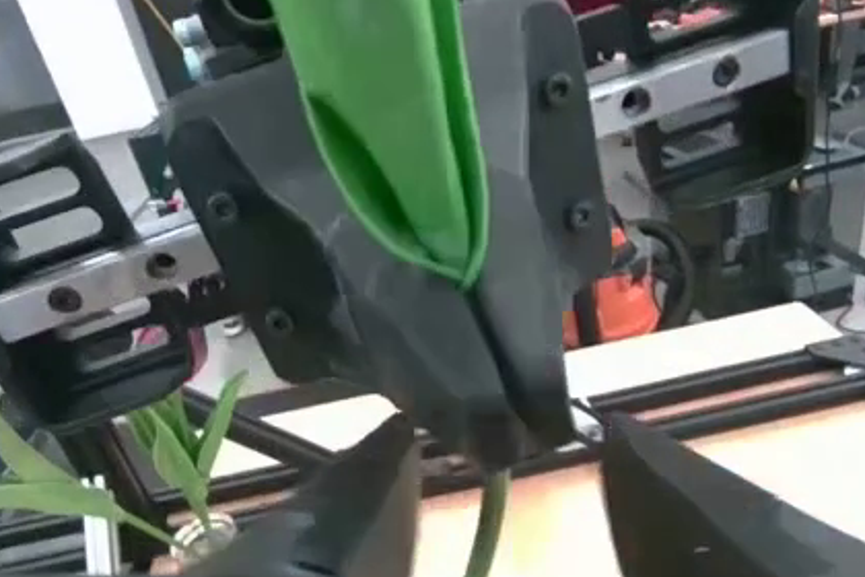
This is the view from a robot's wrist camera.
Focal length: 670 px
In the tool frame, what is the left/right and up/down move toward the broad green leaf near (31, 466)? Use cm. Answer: left: 24.0 centimeters, down: 14.5 centimeters
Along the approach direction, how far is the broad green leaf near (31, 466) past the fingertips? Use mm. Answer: roughly 214 millimeters
